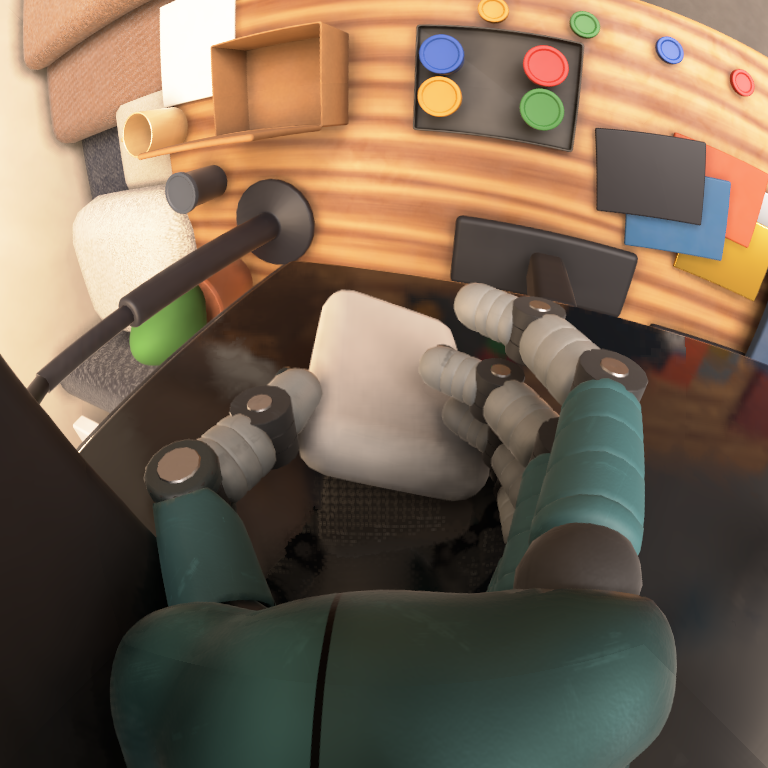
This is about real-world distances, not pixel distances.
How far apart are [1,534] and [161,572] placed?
4.5cm

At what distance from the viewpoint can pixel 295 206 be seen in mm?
568

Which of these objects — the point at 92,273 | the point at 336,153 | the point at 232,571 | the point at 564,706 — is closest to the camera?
the point at 564,706

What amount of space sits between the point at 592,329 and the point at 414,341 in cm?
18.3

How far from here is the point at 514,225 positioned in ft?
1.619

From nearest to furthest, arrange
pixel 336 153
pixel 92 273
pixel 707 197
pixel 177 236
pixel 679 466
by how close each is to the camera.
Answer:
pixel 679 466
pixel 707 197
pixel 336 153
pixel 177 236
pixel 92 273

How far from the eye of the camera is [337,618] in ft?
0.110

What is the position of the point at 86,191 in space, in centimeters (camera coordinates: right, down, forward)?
(-91.3, -59.1, 82.7)

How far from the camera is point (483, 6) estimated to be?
0.311 metres

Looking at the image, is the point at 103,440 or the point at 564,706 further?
the point at 103,440

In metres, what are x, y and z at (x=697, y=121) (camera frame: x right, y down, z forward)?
(0.425, -0.356, 0.309)

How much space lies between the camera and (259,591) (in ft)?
0.235

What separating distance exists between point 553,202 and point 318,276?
36.1 centimetres

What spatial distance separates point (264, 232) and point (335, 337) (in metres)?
0.473

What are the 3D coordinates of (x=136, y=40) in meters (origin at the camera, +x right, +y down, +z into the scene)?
(-0.507, -0.704, 0.442)

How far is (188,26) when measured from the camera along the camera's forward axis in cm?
39.5

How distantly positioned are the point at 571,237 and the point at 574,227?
19 millimetres

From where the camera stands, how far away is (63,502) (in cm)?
5.6

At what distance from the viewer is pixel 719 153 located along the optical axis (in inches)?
12.14

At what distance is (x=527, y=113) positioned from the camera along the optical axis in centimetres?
37.0

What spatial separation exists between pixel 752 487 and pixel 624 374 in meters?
0.202

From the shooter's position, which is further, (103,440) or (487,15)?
(487,15)

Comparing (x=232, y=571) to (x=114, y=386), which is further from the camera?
(x=114, y=386)
